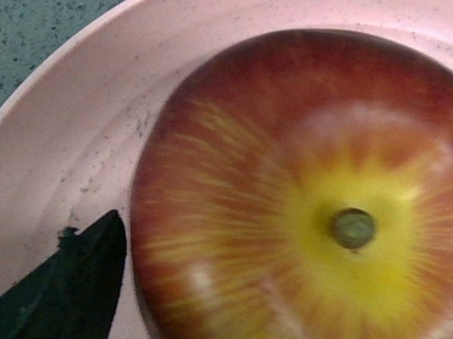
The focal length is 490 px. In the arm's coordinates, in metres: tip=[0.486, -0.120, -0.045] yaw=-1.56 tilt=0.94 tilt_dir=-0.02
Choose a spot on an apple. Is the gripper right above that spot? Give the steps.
Apple: at (341, 231)
Where the gripper would land: (316, 228)
Offset right in the picture ≈ -0.001 m
Offset up in the picture ≈ -0.008 m
Picture right, in the arm's axes = (cos(yaw), sin(yaw)) = (cos(-1.56), sin(-1.56)) = (0.011, -1.000)
Picture up, in the arm's axes = (-sin(yaw), cos(yaw)) = (1.000, 0.011)
Move = offset right · picture right + offset up · picture up = -0.001 · (0.011, -1.000) + (-0.008) · (1.000, 0.011) = (-0.008, 0.001) m
Target = tip + move = (0.486, -0.120) + (-0.008, 0.001) = (0.478, -0.119) m
Distance to move = √((-0.008)² + 0.001²) = 0.008 m
Lined up (within 0.02 m)? 0.008 < 0.02, so yes
